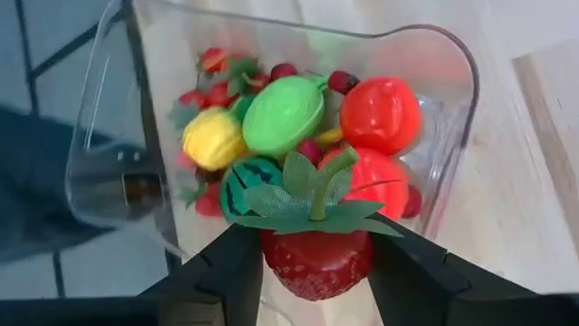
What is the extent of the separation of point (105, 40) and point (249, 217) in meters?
0.402

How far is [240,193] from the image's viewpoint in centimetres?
23.8

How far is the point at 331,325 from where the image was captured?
0.271 m

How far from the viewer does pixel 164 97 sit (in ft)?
1.175

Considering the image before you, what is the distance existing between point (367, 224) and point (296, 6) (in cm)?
25.3

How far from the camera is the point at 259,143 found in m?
0.247

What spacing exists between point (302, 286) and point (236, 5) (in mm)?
301

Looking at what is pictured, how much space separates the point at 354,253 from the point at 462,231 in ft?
0.589

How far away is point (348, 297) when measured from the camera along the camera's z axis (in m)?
0.266

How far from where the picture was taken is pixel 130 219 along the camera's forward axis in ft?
1.011

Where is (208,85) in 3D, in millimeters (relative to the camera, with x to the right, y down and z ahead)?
(-76, -72, 315)

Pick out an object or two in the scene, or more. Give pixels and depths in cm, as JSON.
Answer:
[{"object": "red strawberry", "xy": [315, 260], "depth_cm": 8.7}]

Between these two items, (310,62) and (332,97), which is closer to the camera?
(332,97)

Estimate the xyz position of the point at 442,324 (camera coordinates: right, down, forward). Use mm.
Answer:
(29, 30, 62)

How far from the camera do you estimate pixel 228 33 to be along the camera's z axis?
0.325m

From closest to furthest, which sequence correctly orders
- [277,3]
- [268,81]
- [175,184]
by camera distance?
1. [268,81]
2. [277,3]
3. [175,184]

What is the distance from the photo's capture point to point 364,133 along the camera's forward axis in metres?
0.219

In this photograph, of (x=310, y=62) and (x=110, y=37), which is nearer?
(x=310, y=62)
